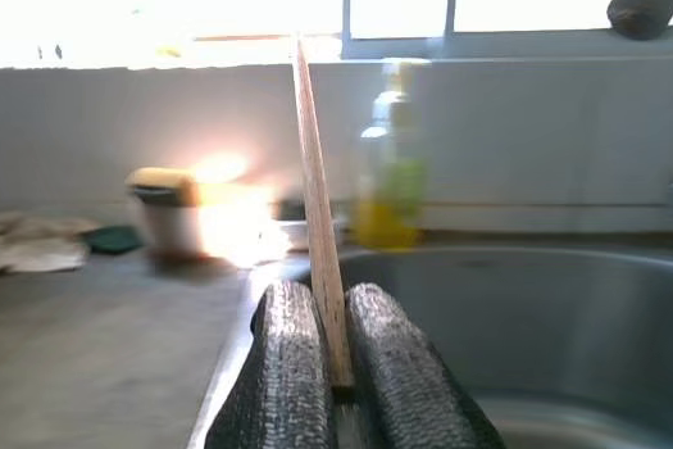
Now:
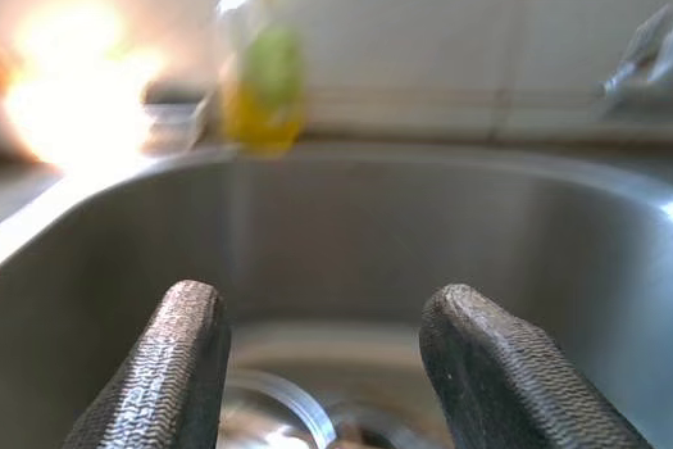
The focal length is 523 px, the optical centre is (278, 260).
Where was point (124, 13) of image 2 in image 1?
[265, 143]
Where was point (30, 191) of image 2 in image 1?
[235, 287]
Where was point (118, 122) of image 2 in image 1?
[275, 229]
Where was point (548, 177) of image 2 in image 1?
[631, 262]
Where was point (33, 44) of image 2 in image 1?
[183, 168]
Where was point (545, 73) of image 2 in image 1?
[607, 182]
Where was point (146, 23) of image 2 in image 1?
[283, 150]
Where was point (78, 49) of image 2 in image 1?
[222, 171]
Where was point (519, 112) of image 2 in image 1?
[588, 212]
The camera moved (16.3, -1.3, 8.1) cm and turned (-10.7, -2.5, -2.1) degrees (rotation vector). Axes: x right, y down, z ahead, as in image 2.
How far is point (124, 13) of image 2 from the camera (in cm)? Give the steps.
Same point in image 1: (265, 143)
Lens distortion: small
Without the rotation = (265, 143) rotated by (10.7, 2.5, 2.1) degrees = (294, 35)
Parallax in x = 294 − 124 = 170 px
Pixels from centre = 294 − 278 = 16 px
Depth = (focal length × move right − pixels from centre × move ahead) / parallax = (523 × 16.3 − 16 × 8.1) / 170 = (8524.9 − 129.6) / 170 = 8395.3 / 170 = 49.4 cm
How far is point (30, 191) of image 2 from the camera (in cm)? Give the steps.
Same point in image 1: (235, 287)
Lens distortion: small
Without the rotation = (235, 287) rotated by (10.7, 2.5, 2.1) degrees = (259, 188)
Parallax in x = 259 − 30 = 229 px
Pixels from centre = 259 − 278 = -19 px
Depth = (focal length × move right − pixels from centre × move ahead) / parallax = (523 × 16.3 − (-19) × 8.1) / 229 = (8524.9 − (-153.9)) / 229 = 8678.8 / 229 = 37.9 cm
